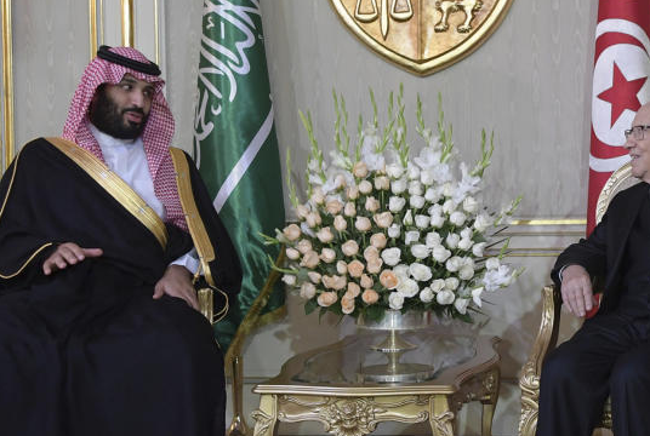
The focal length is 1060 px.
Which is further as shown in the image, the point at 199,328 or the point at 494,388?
the point at 494,388

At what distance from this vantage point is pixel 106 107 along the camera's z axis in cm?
409

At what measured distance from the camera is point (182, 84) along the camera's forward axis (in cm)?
545

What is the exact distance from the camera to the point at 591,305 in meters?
3.60

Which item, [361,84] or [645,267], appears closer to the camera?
[645,267]

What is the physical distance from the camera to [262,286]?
5027 mm

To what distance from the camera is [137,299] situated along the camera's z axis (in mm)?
3856

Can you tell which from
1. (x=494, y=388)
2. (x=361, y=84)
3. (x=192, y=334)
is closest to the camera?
(x=192, y=334)

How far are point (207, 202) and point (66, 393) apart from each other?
1.00m

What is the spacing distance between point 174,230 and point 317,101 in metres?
1.53

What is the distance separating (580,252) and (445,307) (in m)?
0.54

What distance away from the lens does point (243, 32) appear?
510cm

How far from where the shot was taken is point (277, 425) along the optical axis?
3.54m

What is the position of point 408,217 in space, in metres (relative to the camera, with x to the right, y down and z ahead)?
(0.30, 0.00, 3.74)

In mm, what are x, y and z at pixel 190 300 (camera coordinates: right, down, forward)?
(-480, 299, 3837)

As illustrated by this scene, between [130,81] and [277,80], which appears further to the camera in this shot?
[277,80]

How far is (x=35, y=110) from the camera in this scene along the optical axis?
18.2 ft

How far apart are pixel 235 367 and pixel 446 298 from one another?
163cm

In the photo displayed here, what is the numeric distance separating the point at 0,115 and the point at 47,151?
1.65m

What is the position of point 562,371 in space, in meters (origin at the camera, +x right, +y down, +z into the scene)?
(0.75, 0.49, 3.32)

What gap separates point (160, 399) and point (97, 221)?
80 cm

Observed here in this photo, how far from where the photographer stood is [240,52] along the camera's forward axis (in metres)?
5.09

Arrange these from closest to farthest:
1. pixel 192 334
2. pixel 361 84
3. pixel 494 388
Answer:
1. pixel 192 334
2. pixel 494 388
3. pixel 361 84
